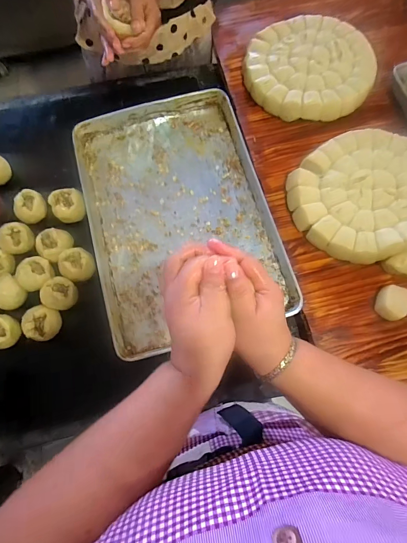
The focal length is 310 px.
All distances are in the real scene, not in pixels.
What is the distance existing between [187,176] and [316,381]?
62.4 centimetres

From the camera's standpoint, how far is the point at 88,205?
733mm

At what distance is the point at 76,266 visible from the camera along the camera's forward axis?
68.7 centimetres

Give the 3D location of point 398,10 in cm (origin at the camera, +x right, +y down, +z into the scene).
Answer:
(58.5, -78.1, 93.4)

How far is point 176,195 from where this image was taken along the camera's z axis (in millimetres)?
784

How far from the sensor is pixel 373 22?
92.8 cm

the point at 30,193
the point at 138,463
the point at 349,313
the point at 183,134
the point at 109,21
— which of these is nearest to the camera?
the point at 138,463

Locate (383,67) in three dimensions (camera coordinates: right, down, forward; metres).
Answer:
(0.530, -0.599, 0.917)

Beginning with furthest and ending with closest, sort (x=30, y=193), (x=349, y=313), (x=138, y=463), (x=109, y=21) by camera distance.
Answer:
(x=30, y=193)
(x=349, y=313)
(x=109, y=21)
(x=138, y=463)

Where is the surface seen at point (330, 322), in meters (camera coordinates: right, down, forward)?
(0.263, 0.106, 0.645)

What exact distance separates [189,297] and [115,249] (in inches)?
19.23

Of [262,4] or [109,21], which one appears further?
[262,4]

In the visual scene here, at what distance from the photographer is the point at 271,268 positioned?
0.722m

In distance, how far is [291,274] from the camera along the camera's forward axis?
0.677 meters

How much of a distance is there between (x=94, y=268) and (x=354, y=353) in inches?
23.04

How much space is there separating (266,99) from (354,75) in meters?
0.245

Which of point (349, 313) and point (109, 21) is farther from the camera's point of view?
point (349, 313)

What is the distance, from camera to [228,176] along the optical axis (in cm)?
78.9

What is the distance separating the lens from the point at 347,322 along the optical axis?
2.098 ft

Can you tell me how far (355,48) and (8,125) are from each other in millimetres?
965

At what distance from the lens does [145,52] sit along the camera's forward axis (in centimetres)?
80.9

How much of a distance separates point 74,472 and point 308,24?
1112 millimetres

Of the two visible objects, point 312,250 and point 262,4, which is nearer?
point 312,250
